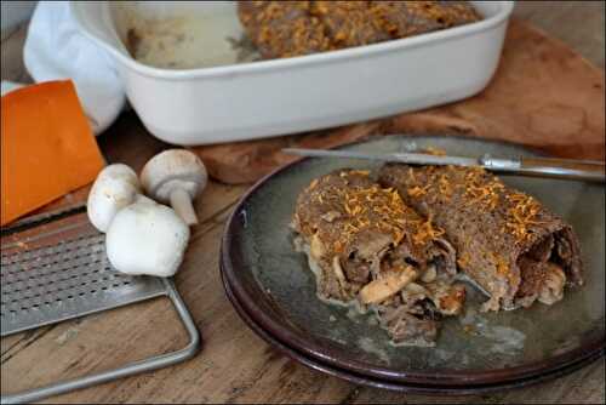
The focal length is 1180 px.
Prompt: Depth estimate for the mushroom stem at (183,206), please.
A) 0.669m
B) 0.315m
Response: A)

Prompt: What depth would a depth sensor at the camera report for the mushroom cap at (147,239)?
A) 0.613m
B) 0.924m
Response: A)

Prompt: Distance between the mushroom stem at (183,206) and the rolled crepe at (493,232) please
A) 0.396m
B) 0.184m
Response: B)

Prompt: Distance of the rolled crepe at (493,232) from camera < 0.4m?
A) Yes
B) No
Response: B)

